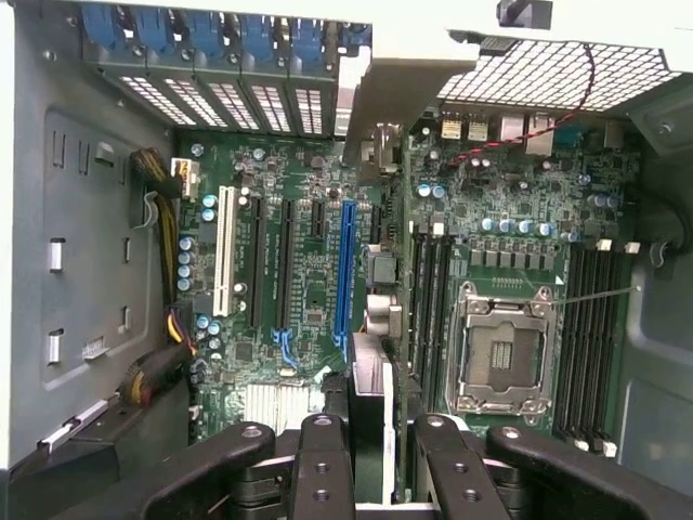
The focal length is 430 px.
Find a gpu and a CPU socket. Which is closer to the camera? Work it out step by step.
Gpu: pixel (371, 400), depth: about 11.8 cm
CPU socket: pixel (502, 352), depth: about 30.3 cm
Comparison: 11.8 < 30.3
Closer: gpu
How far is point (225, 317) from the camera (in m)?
0.29
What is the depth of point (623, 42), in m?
0.15
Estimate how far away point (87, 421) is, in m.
0.20
